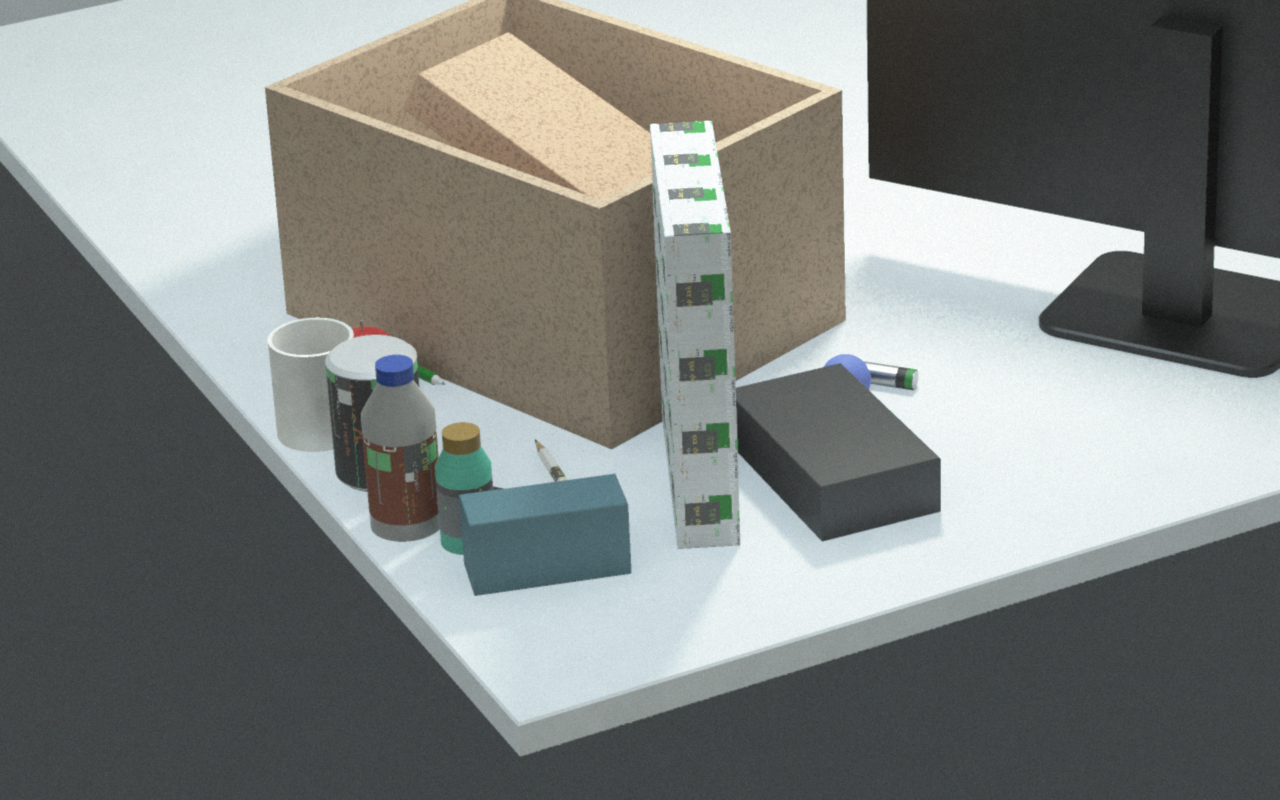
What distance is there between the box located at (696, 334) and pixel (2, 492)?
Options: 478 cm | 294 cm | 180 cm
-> 180 cm
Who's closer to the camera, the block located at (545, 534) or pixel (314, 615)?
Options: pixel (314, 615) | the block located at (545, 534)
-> the block located at (545, 534)
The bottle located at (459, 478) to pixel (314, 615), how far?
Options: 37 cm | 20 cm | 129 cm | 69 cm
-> 129 cm
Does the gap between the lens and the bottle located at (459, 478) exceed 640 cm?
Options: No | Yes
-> No
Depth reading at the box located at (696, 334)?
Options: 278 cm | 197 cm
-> 278 cm
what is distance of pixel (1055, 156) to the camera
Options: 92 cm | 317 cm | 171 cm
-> 317 cm
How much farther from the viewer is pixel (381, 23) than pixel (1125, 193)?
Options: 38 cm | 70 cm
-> 70 cm
